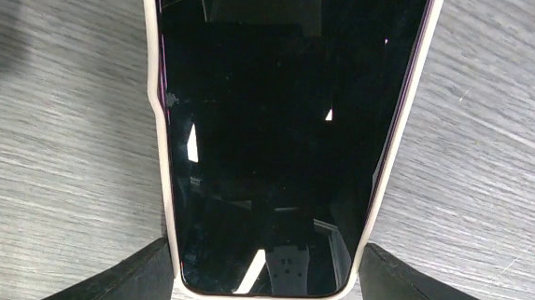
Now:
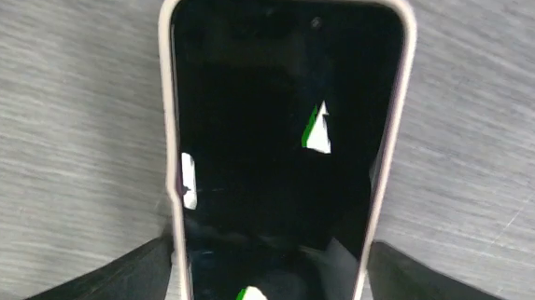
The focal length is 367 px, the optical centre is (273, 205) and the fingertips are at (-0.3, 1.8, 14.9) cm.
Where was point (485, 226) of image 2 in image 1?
[485, 269]
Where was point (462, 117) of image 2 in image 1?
[477, 183]
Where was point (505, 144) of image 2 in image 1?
[513, 206]
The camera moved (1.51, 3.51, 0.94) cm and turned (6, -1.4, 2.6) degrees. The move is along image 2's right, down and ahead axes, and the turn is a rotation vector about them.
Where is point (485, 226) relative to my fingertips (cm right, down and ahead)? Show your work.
Match in image 1: (485, 269)
Lens distortion: small
Corrected for the turn = (485, 269) rotated by (-6, 1.4, -2.6) degrees = (506, 300)
Shift in y = 300 - 226 = 74 px
Pixels from centre = 300 - 205 = 95 px
Depth = (focal length * move down - pixels from centre * move ahead) / shift = (367 * 3.51 - 95 * 0.94) / 74 = (1288.17 - 89.3) / 74 = 1198.87 / 74 = 16.2 cm
Right of the camera: about 9.5 cm
Down from the camera: about 1.0 cm
Offset = (right, down, depth) - fingertips = (9.5, 1.0, 16.2) - (-0.3, 1.8, 14.9) = (9.8, -0.8, 1.3) cm
Between the fingers? no
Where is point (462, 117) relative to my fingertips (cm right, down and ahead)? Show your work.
Match in image 1: (477, 183)
Lens distortion: small
Corrected for the turn = (477, 183) rotated by (-6, 1.4, -2.6) degrees = (488, 212)
Shift in y = 212 - 117 = 95 px
Pixels from centre = 212 - 205 = 7 px
Depth = (focal length * move down - pixels from centre * move ahead) / shift = (367 * 3.51 - 7 * 0.94) / 95 = (1288.17 - 6.58) / 95 = 1281.59 / 95 = 13.5 cm
Right of the camera: about 7.1 cm
Down from the camera: about -3.3 cm
Offset = (right, down, depth) - fingertips = (7.1, -3.3, 13.5) - (-0.3, 1.8, 14.9) = (7.4, -5.1, -1.4) cm
Between the fingers? no
